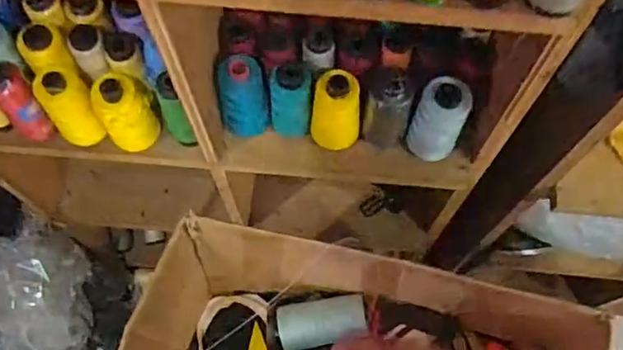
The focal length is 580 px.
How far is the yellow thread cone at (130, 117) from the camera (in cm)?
68.7
